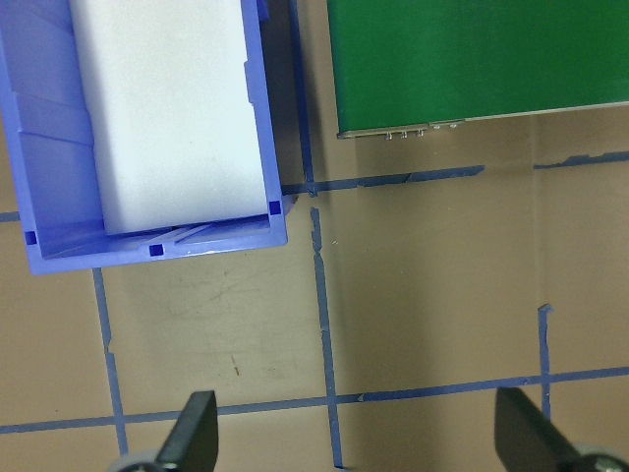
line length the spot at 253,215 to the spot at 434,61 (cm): 21.8
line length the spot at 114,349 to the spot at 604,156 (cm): 55.6
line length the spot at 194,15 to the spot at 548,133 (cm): 36.8
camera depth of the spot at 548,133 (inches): 18.1
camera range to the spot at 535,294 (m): 0.483
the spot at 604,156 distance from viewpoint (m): 0.462
